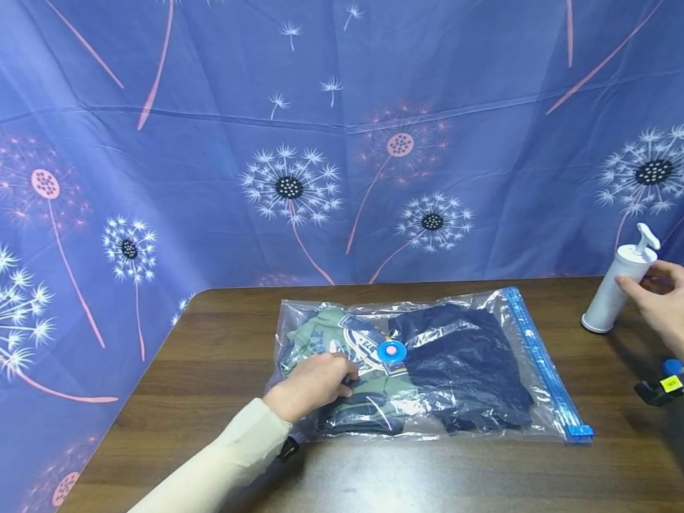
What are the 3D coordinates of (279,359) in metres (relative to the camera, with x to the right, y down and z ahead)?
(-0.114, 0.208, 0.610)

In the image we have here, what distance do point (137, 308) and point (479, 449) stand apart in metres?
0.621

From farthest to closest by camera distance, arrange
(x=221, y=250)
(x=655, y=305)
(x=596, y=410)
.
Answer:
(x=221, y=250)
(x=596, y=410)
(x=655, y=305)

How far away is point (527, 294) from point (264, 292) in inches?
23.48

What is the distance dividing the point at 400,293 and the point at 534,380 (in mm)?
314

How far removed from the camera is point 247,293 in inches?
31.93

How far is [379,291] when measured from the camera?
76.6 cm

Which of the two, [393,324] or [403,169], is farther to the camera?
[393,324]

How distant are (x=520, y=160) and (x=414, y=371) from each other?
43.0 cm

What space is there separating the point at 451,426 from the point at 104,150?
726mm

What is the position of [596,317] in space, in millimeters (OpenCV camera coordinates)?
(448, 119, 567)

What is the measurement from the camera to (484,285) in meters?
0.752

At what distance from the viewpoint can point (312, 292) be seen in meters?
0.781

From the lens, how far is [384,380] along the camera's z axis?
54.7 cm

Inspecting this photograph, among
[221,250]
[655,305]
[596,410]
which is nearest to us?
[655,305]

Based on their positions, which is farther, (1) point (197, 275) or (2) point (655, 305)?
(1) point (197, 275)

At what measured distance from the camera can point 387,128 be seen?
508mm

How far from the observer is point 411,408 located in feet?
1.649

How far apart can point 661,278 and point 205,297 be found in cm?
88.1

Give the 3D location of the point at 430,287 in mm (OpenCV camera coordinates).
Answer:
(206, 81, 767)

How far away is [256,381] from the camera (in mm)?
602

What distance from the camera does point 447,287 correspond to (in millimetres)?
764

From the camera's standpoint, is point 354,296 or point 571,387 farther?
point 354,296
